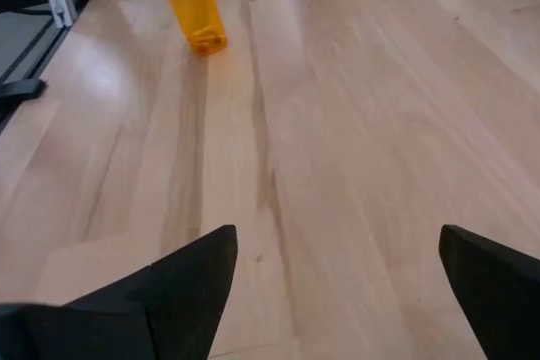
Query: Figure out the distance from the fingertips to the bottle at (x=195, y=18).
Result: About 274 mm.
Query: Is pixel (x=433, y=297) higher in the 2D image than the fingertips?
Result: No.
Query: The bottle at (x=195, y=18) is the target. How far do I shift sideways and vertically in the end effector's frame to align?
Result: 112 mm left and 92 mm up.
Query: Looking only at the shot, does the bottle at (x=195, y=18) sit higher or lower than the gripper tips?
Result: Higher.
